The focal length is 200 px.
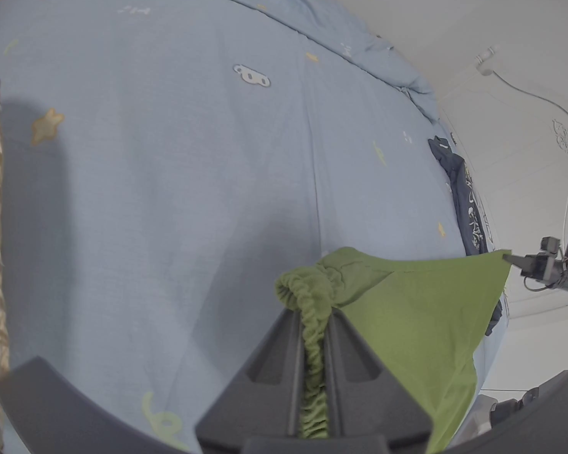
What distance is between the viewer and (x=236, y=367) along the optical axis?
127 millimetres

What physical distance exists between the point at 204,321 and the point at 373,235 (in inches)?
7.81

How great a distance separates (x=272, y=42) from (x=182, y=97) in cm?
22.7

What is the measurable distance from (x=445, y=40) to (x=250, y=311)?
1.943 metres

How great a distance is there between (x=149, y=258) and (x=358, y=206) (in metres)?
0.214

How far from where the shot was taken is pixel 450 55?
2.486 ft

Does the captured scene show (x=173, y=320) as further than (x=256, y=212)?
No

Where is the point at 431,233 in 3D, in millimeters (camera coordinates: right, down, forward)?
(275, 18, 314)

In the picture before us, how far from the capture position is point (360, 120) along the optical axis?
0.304 meters

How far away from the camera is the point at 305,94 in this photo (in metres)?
0.250

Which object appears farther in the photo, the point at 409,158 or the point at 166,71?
the point at 409,158

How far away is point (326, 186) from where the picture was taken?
213 mm

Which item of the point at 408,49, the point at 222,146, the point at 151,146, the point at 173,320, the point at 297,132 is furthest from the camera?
the point at 408,49

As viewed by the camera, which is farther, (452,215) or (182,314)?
(452,215)

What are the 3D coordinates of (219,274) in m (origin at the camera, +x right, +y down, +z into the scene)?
(-0.047, 0.034, 0.141)

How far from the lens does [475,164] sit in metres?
0.689

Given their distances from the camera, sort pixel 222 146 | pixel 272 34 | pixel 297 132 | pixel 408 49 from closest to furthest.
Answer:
pixel 222 146 < pixel 297 132 < pixel 272 34 < pixel 408 49

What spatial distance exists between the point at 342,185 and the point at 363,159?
7.8cm

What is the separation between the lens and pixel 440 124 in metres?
0.733

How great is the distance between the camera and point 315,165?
0.707ft

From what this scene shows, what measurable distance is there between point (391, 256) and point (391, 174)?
5.82 inches

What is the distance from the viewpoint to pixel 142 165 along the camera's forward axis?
0.434 ft

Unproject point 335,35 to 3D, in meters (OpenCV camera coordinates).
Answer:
(0.114, -0.485, 0.356)
